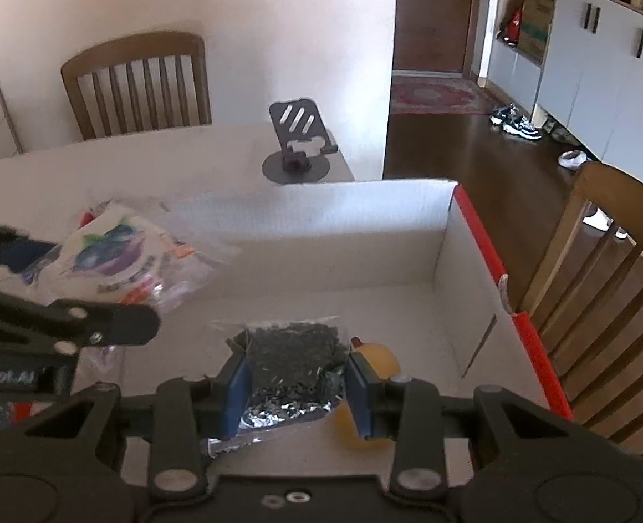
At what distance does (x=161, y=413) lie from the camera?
0.252ft

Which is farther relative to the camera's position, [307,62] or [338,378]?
[307,62]

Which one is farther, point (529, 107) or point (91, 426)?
point (529, 107)

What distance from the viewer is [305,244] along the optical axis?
0.303 meters

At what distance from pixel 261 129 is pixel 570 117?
193.0cm

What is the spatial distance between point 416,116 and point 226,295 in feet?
6.952

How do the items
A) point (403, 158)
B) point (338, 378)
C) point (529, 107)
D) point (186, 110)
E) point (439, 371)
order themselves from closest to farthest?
point (338, 378) → point (439, 371) → point (186, 110) → point (403, 158) → point (529, 107)

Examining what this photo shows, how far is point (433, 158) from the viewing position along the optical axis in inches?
73.85

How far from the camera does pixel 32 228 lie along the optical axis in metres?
0.404

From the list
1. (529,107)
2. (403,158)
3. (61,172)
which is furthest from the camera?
(529,107)

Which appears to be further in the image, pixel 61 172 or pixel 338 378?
pixel 61 172

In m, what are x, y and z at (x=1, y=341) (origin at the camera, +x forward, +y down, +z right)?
(0.084, 0.021, -0.084)

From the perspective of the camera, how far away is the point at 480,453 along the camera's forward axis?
7.5cm

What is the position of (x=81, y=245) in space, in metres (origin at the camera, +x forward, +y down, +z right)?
(0.158, -0.007, -0.103)

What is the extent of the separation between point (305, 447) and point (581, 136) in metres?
2.115

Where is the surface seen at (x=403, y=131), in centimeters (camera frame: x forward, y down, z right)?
(205.3, -67.5, 42.9)

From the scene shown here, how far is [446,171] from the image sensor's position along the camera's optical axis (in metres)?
1.802

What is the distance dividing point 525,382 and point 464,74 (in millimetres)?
2983

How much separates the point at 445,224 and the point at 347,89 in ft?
3.305

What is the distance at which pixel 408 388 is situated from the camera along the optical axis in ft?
0.315

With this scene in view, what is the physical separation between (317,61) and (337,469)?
3.688 feet

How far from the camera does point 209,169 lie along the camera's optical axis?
0.475 metres

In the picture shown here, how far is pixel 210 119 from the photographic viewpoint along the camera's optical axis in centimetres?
110.3
